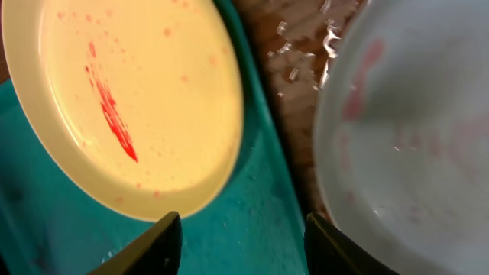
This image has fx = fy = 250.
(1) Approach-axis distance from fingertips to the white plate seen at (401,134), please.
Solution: The white plate seen at (401,134) lies ahead of the gripper tips, along the gripper axis, by 4.3 cm.
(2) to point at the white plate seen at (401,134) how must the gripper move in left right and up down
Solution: You point straight at the white plate seen at (401,134) after moving 8.1 cm to the right and 2.0 cm up.
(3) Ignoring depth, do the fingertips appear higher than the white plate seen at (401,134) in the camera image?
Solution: No.
